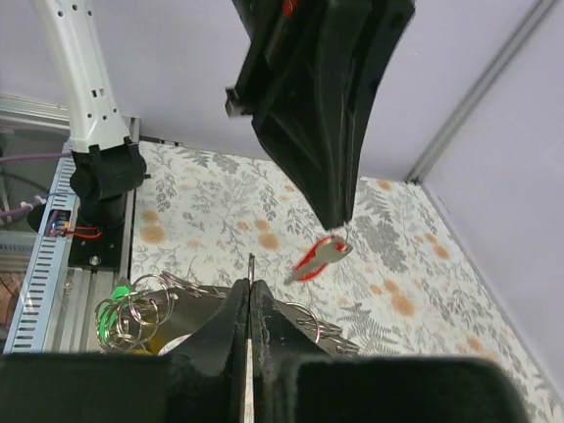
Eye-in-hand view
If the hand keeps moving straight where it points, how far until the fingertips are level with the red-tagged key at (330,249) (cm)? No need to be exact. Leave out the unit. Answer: 7
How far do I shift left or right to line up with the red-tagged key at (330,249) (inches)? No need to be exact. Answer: 2 to the right
